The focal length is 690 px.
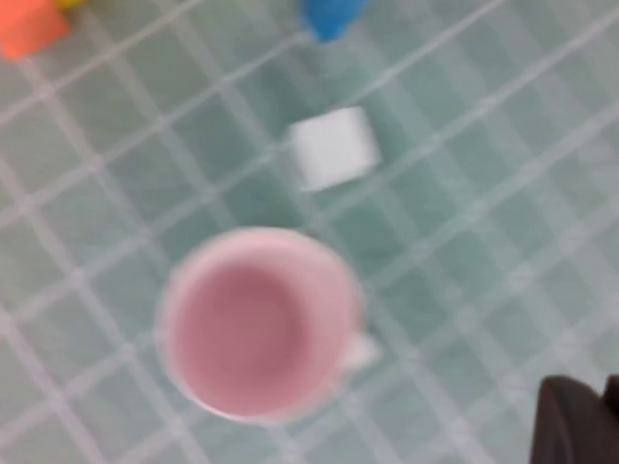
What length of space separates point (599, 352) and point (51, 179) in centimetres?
34.3

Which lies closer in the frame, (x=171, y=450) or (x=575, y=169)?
(x=171, y=450)

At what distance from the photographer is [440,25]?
44.1 centimetres

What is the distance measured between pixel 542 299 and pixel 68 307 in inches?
11.03

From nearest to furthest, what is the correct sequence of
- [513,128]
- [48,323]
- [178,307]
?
[178,307] → [48,323] → [513,128]

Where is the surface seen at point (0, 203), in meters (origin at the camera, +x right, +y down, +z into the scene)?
(-0.168, -0.016, 0.379)

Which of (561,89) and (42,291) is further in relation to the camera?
(561,89)

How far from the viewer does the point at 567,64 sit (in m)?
0.451

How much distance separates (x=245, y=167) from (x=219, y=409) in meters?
0.162

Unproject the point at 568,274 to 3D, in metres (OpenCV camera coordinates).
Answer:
(0.163, 0.027, 0.435)

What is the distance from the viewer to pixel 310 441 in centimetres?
39.3

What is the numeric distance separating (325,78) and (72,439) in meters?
0.252

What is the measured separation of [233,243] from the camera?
0.992 feet

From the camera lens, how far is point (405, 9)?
0.439 meters

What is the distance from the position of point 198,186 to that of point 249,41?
0.314 feet

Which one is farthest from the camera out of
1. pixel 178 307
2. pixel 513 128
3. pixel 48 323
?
pixel 513 128

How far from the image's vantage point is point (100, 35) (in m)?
0.405

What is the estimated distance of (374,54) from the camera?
431 millimetres

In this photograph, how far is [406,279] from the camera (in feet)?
1.358

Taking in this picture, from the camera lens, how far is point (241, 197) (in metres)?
0.401

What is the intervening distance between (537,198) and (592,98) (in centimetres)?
7.8

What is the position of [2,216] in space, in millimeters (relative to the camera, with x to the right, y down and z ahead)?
(-166, -9, 378)
